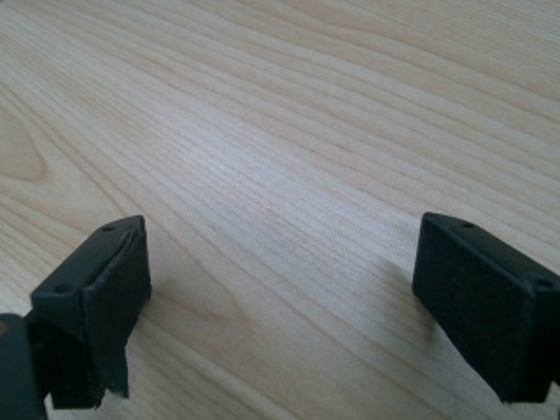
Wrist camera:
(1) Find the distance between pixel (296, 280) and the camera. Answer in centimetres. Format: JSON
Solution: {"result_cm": 10.7}
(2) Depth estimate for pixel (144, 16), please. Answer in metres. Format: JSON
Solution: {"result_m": 0.160}
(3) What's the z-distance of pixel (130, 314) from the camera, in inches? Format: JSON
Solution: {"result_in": 3.0}
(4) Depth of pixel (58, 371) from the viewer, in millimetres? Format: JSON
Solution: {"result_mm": 60}
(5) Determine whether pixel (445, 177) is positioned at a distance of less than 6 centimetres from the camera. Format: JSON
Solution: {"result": false}
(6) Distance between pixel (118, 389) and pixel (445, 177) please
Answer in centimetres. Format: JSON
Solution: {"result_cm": 11.2}
